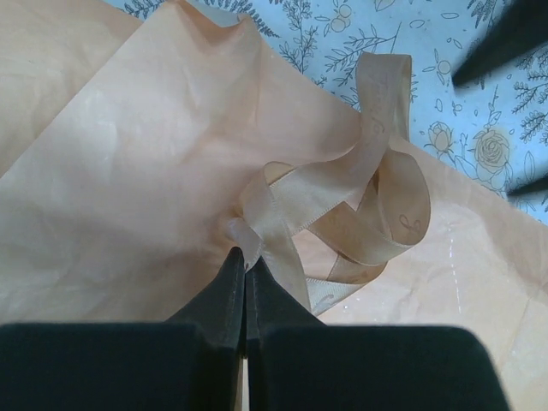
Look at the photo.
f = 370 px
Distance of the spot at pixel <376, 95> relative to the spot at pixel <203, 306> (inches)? About 6.4 in.
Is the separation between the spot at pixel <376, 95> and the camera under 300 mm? yep
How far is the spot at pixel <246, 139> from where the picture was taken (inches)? The depth is 7.2 in.
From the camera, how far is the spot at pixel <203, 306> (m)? That's 0.086 m.
